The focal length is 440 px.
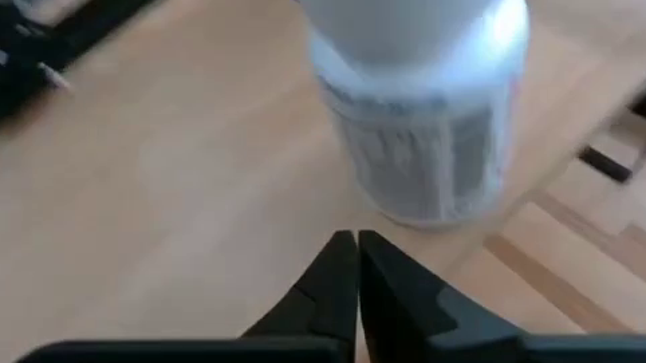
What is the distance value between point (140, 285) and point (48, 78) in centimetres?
43.6

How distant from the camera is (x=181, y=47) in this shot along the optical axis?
21.8 cm

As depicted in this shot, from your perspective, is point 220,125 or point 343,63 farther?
point 220,125

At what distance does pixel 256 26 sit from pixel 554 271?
0.218 meters

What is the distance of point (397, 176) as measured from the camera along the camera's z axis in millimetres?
112

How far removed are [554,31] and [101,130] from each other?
19.9 centimetres

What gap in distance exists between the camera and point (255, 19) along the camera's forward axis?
21.3cm

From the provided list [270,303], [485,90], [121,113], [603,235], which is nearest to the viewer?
[485,90]

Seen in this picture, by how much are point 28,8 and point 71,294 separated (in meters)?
0.583

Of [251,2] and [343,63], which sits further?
[251,2]

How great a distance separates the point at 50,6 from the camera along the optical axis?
1.868ft

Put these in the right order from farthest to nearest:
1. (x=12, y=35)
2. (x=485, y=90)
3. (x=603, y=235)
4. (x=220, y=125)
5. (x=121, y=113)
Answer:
(x=12, y=35) > (x=603, y=235) > (x=121, y=113) > (x=220, y=125) > (x=485, y=90)

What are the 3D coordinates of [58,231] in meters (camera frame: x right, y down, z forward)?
(-0.112, 0.021, 0.181)

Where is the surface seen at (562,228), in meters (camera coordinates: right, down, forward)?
(0.147, 0.029, 0.268)

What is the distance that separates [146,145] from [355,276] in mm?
145

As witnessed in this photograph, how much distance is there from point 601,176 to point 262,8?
23.1 cm

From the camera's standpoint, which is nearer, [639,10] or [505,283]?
[639,10]

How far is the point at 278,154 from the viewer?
0.169 metres

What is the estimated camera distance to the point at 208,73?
0.666ft

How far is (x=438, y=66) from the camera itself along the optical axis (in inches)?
3.24

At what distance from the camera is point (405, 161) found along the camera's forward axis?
0.105 meters

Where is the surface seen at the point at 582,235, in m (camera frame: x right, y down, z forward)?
(0.156, 0.032, 0.263)

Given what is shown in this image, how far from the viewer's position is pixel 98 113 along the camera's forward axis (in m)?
0.212
